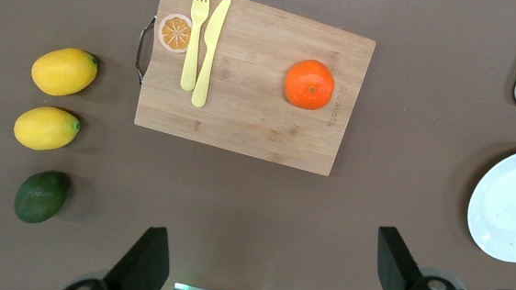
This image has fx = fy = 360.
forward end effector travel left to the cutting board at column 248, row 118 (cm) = 41.1
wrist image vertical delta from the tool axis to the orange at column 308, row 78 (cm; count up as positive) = 6.3
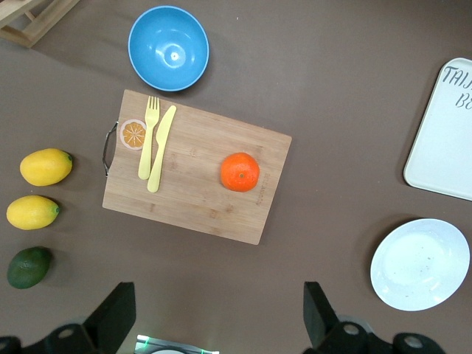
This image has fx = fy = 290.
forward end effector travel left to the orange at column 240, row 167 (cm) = 35.0
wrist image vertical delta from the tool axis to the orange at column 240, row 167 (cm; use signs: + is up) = 5.4
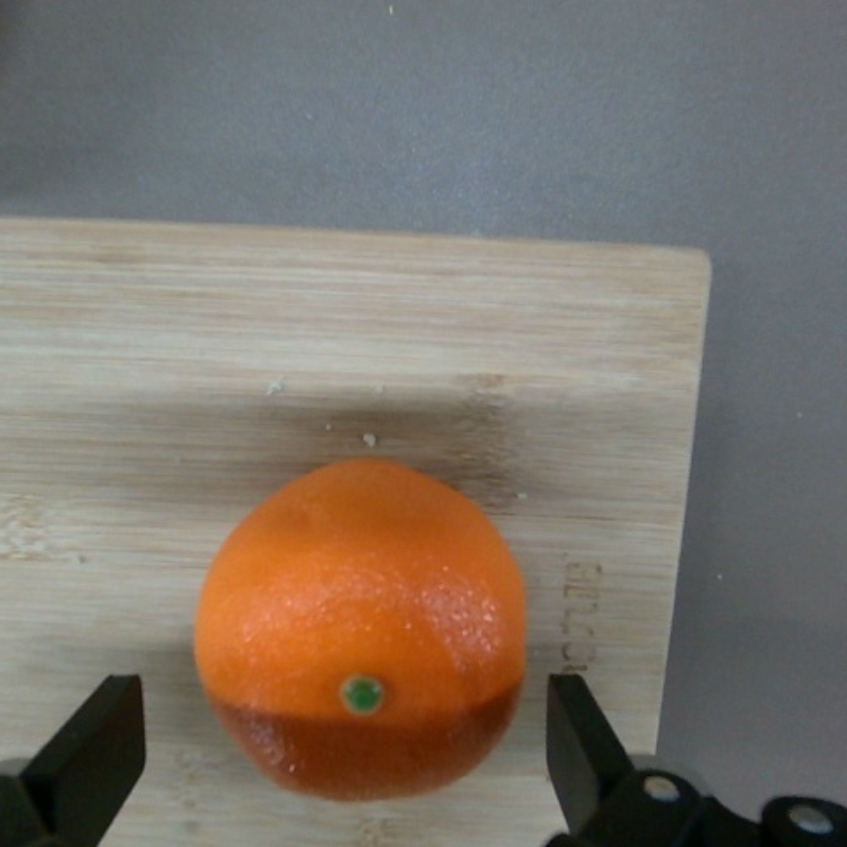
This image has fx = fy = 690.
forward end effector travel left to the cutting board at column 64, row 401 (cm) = 2.1
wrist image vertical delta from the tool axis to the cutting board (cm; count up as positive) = 6.8
